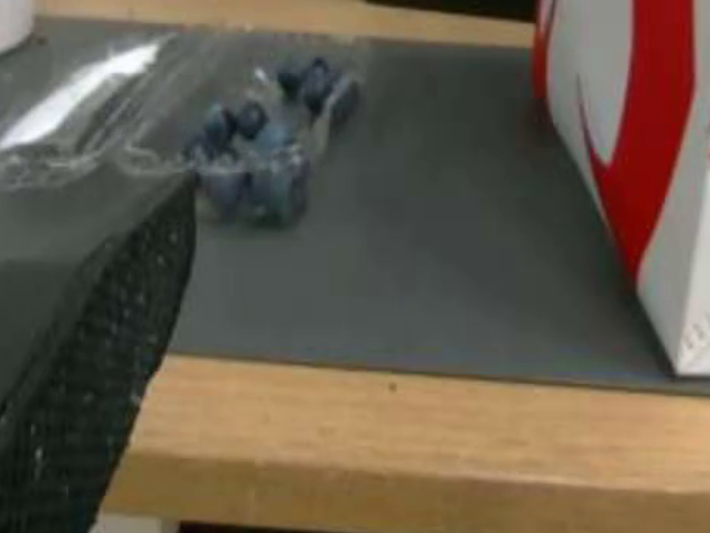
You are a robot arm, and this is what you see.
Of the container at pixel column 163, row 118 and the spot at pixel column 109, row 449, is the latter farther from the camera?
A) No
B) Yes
A) No
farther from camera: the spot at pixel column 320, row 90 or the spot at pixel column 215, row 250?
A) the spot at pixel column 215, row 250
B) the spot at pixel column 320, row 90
B) the spot at pixel column 320, row 90
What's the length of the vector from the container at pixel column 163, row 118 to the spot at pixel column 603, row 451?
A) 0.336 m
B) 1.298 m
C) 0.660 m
A) 0.336 m
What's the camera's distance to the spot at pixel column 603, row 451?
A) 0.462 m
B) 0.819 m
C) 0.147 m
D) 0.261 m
D) 0.261 m
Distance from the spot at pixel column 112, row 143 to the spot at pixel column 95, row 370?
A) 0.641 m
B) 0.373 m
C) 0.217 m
B) 0.373 m
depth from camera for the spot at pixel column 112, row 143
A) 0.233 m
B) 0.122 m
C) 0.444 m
C) 0.444 m
